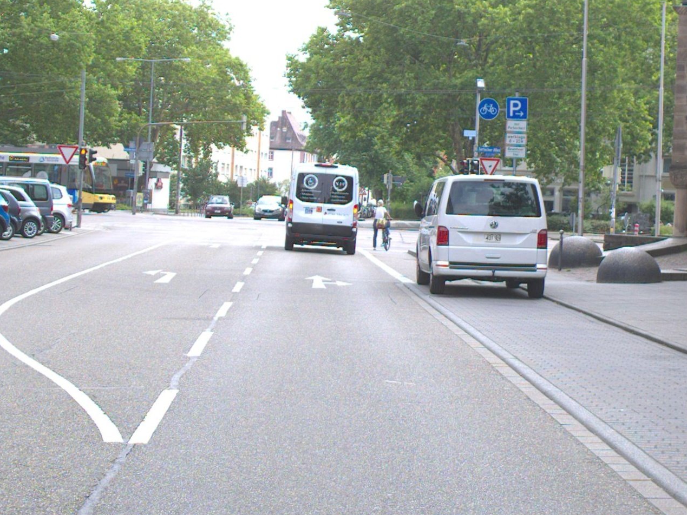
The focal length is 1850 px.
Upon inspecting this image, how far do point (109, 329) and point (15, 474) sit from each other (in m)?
10.1

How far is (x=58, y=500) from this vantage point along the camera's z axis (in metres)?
9.01

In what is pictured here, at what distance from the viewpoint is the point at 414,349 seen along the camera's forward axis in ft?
60.8

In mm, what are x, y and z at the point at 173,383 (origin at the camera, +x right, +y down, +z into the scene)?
(-1335, 982, 14578)

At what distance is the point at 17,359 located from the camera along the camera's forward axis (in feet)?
53.2

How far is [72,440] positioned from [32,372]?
3891 millimetres

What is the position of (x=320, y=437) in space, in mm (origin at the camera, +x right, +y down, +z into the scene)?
(-142, 1111, 11494)

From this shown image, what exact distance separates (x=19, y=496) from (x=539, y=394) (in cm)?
628

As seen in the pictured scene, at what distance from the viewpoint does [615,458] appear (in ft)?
36.3

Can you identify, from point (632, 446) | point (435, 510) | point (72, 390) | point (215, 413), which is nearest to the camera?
point (435, 510)

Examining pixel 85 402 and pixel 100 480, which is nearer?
pixel 100 480

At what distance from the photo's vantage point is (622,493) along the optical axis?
9.77m

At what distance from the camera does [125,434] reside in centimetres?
1145

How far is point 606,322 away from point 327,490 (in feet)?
48.2

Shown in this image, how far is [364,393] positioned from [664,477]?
426 cm

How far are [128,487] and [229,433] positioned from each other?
2242 mm

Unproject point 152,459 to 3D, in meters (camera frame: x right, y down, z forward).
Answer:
(-1.06, 1.12, 10.35)

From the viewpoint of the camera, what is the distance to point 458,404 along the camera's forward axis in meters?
13.8

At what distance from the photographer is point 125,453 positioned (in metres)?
10.6

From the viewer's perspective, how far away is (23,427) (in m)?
11.7

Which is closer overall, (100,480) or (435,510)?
(435,510)

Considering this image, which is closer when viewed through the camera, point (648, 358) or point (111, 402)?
point (111, 402)

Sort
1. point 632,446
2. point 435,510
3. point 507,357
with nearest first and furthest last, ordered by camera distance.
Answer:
1. point 435,510
2. point 632,446
3. point 507,357
